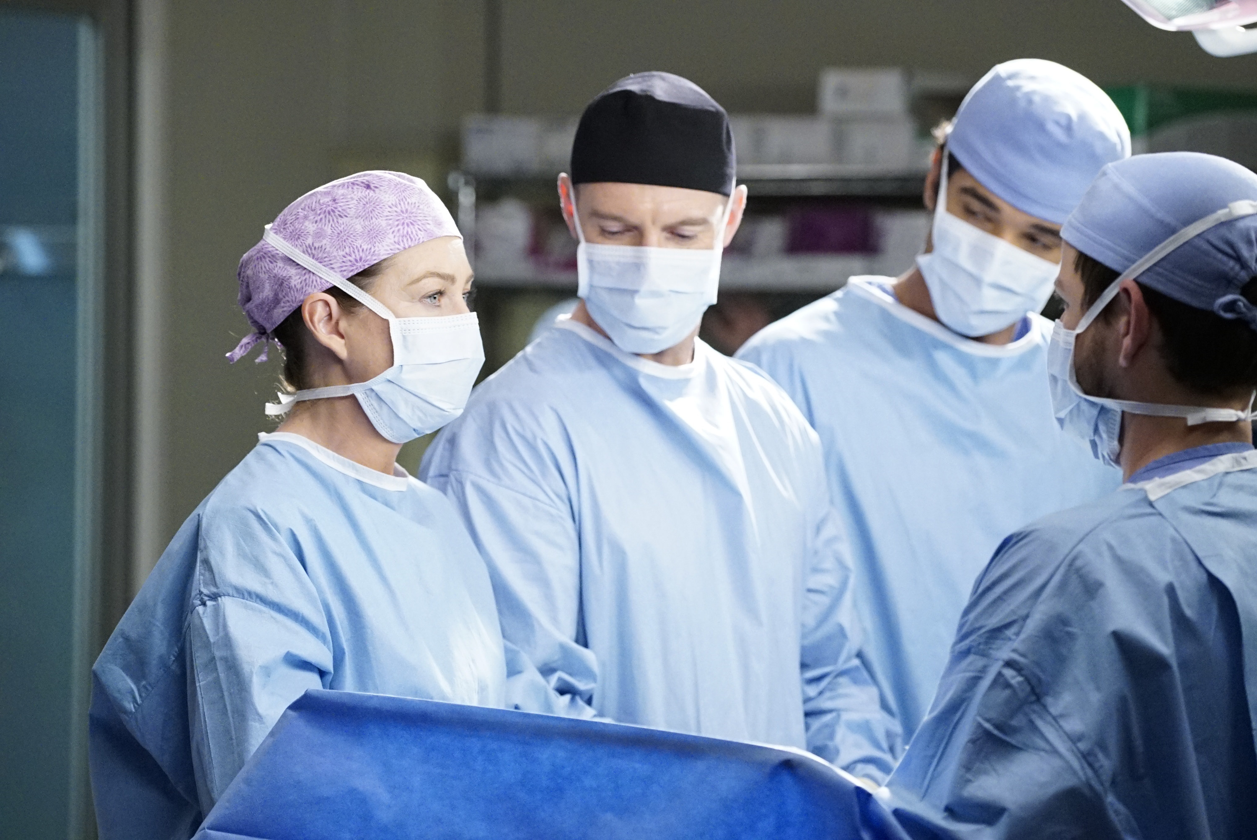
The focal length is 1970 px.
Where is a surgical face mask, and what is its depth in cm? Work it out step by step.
Location: (411, 371)
Edge pixels: (263, 238), (464, 404)
Span in pixels = sqrt((464 - 263)**2 + (404 - 238)**2) = 261 px
Physical span ~ 24.1 cm
Depth = focal length * physical span / span in pixels = 1970 * 24.1 / 261 = 181.9 cm
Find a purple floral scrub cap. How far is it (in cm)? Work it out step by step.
Location: (336, 242)
Edge pixels: (228, 355), (426, 186)
Span in pixels = sqrt((426 - 228)**2 + (355 - 186)**2) = 260 px
Physical span ~ 23.8 cm
Depth = focal length * physical span / span in pixels = 1970 * 23.8 / 260 = 180.3 cm
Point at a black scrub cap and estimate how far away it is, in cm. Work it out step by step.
Location: (655, 136)
Edge pixels: (576, 130), (732, 141)
Span in pixels = sqrt((732 - 576)**2 + (141 - 130)**2) = 156 px
Physical span ~ 16.0 cm
Depth = focal length * physical span / span in pixels = 1970 * 16.0 / 156 = 202.1 cm
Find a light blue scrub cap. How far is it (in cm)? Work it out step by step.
Location: (1037, 135)
Edge pixels: (953, 122), (1129, 150)
Span in pixels = sqrt((1129 - 953)**2 + (150 - 122)**2) = 178 px
Physical span ~ 19.4 cm
Depth = focal length * physical span / span in pixels = 1970 * 19.4 / 178 = 214.7 cm
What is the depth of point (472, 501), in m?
1.926
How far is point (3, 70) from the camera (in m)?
2.974
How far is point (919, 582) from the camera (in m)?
2.147
